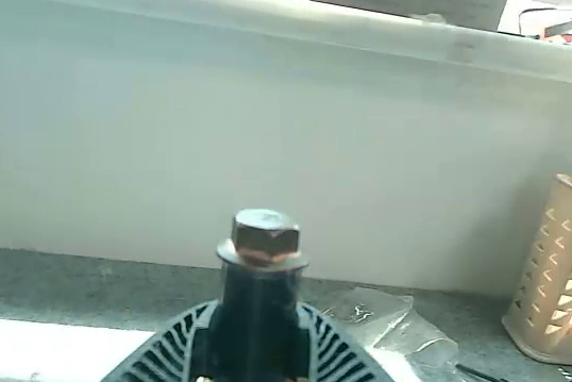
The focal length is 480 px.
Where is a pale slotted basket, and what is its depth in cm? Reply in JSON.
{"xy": [555, 319], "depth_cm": 42.6}
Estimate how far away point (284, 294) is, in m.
0.110
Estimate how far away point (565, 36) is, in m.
0.505
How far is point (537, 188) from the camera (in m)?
0.496
